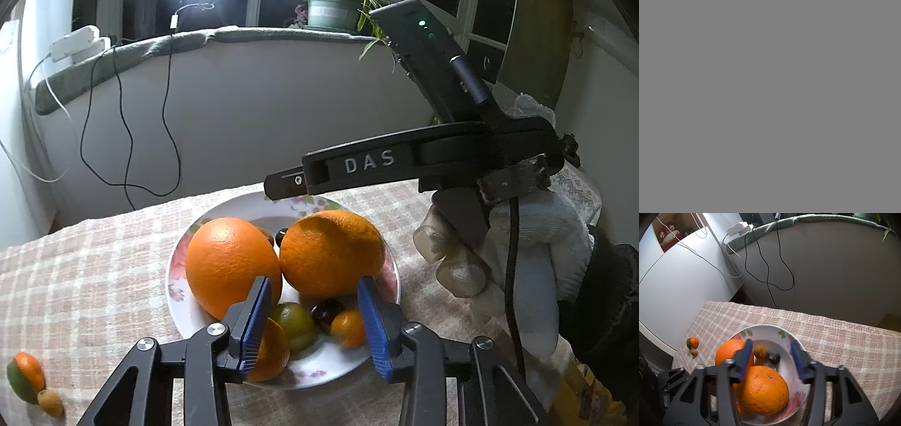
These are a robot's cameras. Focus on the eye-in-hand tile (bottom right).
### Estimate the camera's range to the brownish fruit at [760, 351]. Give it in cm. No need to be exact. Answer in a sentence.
It's 16 cm away.

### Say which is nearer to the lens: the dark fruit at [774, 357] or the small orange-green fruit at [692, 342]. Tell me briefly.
the dark fruit

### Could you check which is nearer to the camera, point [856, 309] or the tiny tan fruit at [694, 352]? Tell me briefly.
The tiny tan fruit at [694, 352], I think.

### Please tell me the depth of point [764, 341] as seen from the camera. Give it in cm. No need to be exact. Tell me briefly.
About 18 cm from the camera.

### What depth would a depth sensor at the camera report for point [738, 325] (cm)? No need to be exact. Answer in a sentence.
It's roughly 26 cm from the lens.

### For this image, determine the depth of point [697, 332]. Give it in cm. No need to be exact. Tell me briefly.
Close to 33 cm.

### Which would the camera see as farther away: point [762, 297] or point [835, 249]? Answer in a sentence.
Point [762, 297] is the farther one.

